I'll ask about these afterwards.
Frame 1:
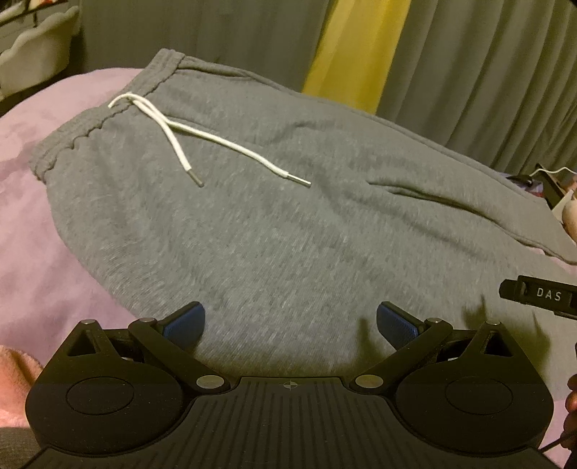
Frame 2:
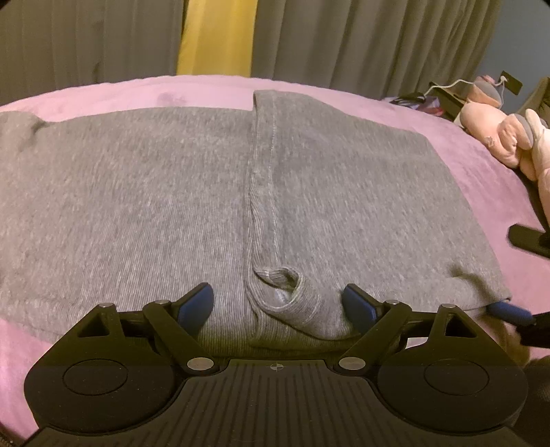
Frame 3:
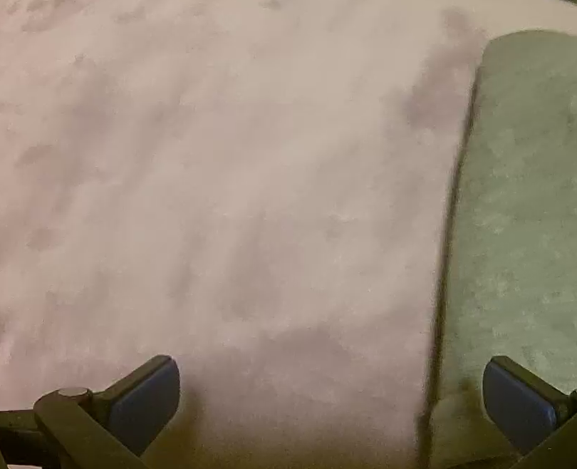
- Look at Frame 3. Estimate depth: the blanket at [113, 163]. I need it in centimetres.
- Seen from the camera, the blanket at [113, 163] lies at a depth of 24.2 cm.
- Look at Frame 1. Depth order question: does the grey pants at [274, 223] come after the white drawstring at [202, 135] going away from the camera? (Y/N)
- N
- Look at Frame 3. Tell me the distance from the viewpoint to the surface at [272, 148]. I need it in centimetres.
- In camera coordinates, the surface at [272, 148] has a depth of 25.6 cm.
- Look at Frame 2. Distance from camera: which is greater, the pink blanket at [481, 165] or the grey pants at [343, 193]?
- Between the pink blanket at [481, 165] and the grey pants at [343, 193], the more distant from the lens is the pink blanket.
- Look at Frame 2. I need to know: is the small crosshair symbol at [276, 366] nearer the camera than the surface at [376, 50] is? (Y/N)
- Y
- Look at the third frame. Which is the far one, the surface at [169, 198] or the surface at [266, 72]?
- Of the surface at [169, 198] and the surface at [266, 72], the one farther from the camera is the surface at [266, 72].
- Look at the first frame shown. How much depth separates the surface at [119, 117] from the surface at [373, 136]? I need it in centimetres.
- The front-to-back separation from the surface at [119, 117] back to the surface at [373, 136] is 10.5 cm.
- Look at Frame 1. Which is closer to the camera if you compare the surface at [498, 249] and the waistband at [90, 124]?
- Comparing the surface at [498, 249] with the waistband at [90, 124], the nearer to the camera is the waistband at [90, 124].
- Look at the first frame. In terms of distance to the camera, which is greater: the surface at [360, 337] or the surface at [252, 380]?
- Of the surface at [360, 337] and the surface at [252, 380], the more distant from the viewpoint is the surface at [360, 337].
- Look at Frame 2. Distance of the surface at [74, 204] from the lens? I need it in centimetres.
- The camera sees the surface at [74, 204] at a depth of 14.8 cm.
